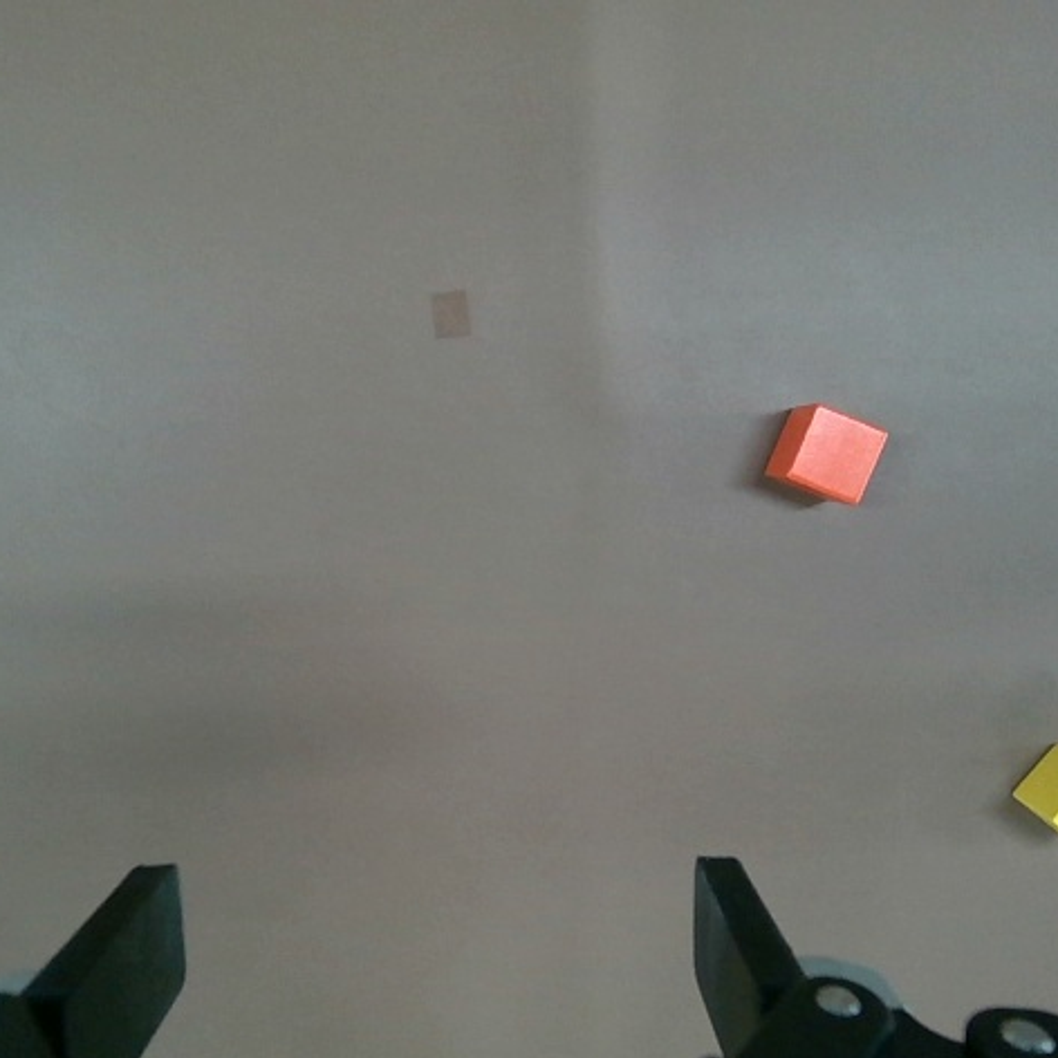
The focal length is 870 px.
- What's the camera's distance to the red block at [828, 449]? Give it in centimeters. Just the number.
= 54.1
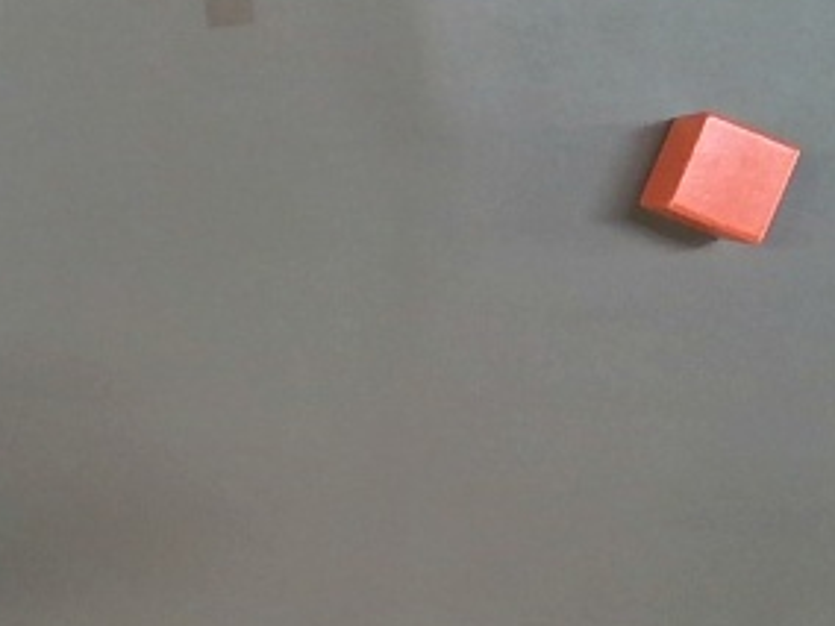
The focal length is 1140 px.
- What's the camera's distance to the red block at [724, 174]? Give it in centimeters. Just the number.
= 54.2
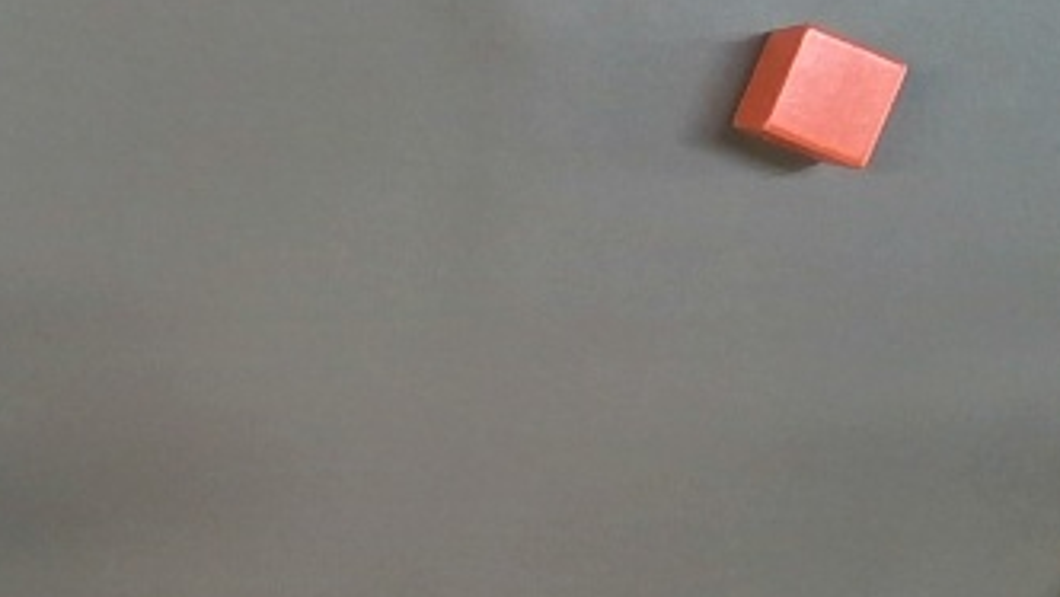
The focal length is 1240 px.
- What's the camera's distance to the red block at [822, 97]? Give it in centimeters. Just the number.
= 54.2
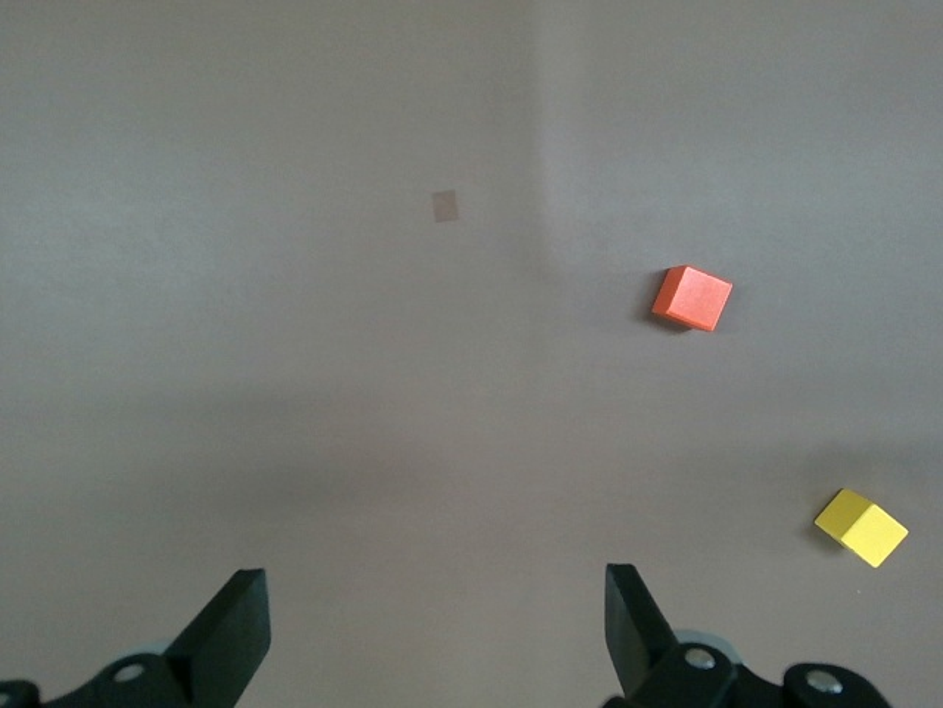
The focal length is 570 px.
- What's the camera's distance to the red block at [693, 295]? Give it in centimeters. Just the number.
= 54.1
